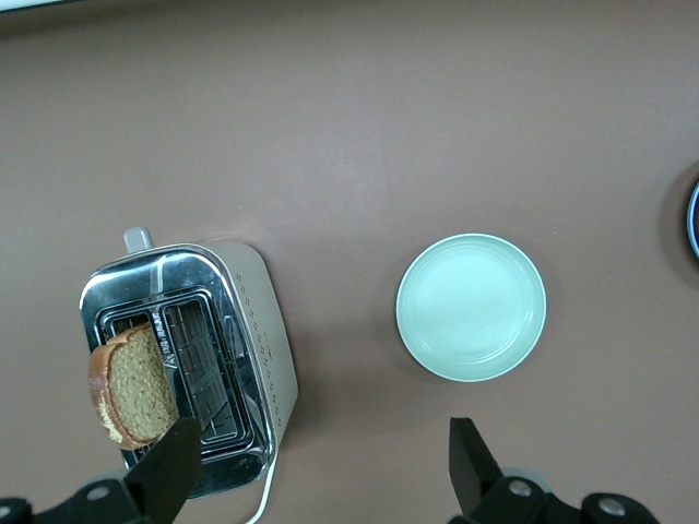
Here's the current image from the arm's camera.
camera distance pixel 372,501 minus the toaster seen at 256,328: 17 cm
pixel 639,260 depth from viewpoint: 57 cm
measured depth of pixel 402,412: 59 cm
pixel 561,354 distance from lens: 58 cm
depth of pixel 600,111: 56 cm
front-most of pixel 398,484, pixel 154,341: pixel 154,341
